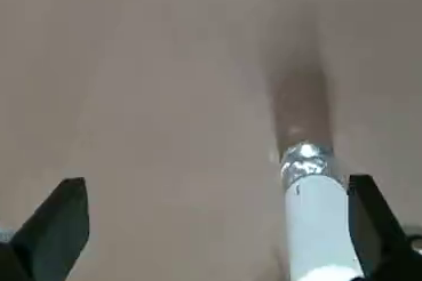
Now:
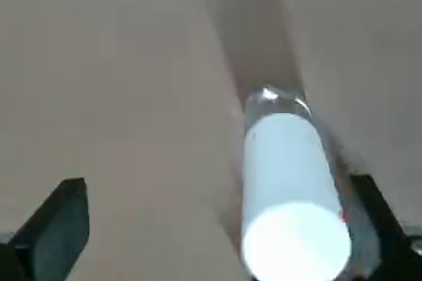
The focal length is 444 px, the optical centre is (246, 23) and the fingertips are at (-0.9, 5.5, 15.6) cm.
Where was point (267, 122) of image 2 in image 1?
[304, 183]
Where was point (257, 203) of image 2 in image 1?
[299, 264]
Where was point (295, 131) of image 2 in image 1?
[327, 194]
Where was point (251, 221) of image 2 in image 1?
[294, 279]
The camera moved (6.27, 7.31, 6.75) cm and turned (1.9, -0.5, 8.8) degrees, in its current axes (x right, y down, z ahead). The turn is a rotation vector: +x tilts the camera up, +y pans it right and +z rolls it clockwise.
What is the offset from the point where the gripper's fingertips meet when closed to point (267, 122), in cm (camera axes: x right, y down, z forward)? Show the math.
Same point in image 1: (304, 183)
Lens distortion: small
Corrected for the turn = (304, 183) rotated by (-1.9, 0.5, -8.8) degrees = (334, 189)
Disparity in x = 334 - 267 = 67 px
Pixels from centre = 334 - 246 = 88 px
Depth = (focal length · move right - pixels from centre · move ahead) / disparity = (444 · 6.27 - 88 · 6.75) / 67 = (2783.88 - 594) / 67 = 2189.88 / 67 = 32.7 cm
Right of the camera = (x - centre x) · depth / focal length = (267 - 246) · 32.7 / 444 = 1.5 cm
Down from the camera = (y - centre y) · depth / focal length = (122 - 23) · 32.7 / 444 = 7.3 cm
From the fingertips = (right, down, depth) - fingertips = (1.5, 7.3, 32.7) - (-0.9, 5.5, 15.6) = (2.4, 1.8, 17.1) cm
Between the fingers? no
